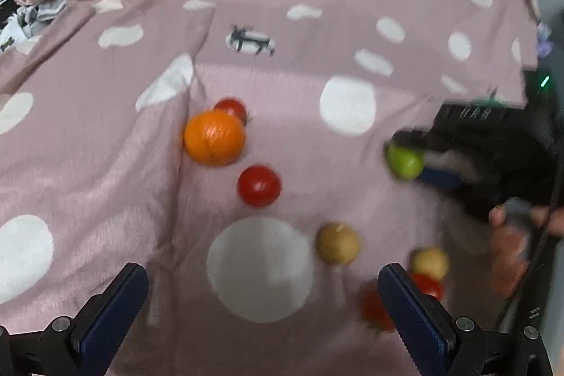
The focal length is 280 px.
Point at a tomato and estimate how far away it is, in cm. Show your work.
Position in the image: (257, 185)
Opposite edges: (237, 186), (281, 186)
Apparent span = 281 - 237 = 44 px
Actual span ≈ 3.0 cm
Distance from the camera = focal length · actual span / apparent span = 280 · 3.0 / 44 = 19.1 cm
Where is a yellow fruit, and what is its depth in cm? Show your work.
Position in the image: (337, 241)
Opposite edges: (336, 264), (340, 222)
Apparent span = √((340 - 336)² + (264 - 222)²) = 42 px
Actual span ≈ 2.6 cm
Distance from the camera = focal length · actual span / apparent span = 280 · 2.6 / 42 = 17.3 cm
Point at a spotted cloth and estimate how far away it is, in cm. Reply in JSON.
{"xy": [56, 173], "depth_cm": 17.2}
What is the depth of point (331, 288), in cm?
16.2
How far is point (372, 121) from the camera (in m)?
0.272
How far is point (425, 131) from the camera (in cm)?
18.6
